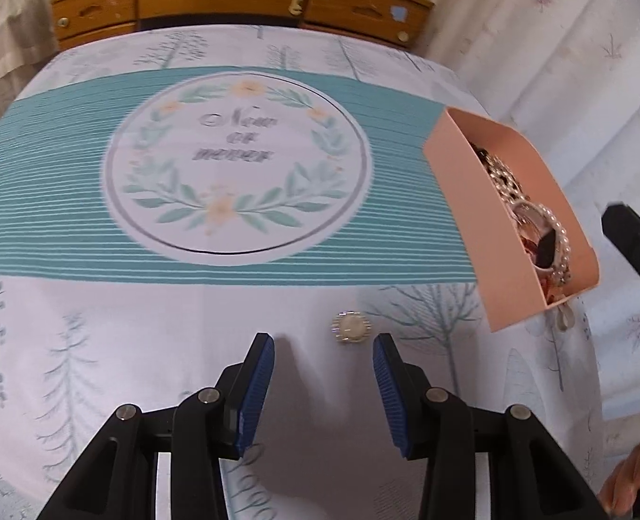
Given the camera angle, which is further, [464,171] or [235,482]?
[464,171]

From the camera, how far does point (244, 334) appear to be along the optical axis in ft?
0.440

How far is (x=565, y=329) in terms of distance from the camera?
0.152 metres

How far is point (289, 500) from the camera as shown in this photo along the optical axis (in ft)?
0.332

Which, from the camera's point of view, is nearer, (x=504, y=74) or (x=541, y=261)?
(x=541, y=261)

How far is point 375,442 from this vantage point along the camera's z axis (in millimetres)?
123

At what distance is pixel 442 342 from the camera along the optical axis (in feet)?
0.511

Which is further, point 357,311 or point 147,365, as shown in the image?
point 357,311

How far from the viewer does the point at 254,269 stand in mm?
150

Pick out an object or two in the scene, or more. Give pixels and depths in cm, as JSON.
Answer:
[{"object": "tree-print bedspread", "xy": [97, 332], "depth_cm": 11.4}, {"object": "round pearl brooch", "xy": [350, 326], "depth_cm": 14.7}]

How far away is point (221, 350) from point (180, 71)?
264 millimetres

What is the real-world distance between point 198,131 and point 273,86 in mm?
90

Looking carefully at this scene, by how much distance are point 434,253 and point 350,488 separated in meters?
0.152

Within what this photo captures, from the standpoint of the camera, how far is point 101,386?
0.103 meters

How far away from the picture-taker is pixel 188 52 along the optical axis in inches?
9.35

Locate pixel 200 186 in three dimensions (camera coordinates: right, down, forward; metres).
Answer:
(-0.074, -0.046, 0.165)

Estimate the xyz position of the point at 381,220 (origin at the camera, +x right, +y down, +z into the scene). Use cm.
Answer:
(4.0, -2.6, 18.5)

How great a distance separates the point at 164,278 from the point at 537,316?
0.266 m
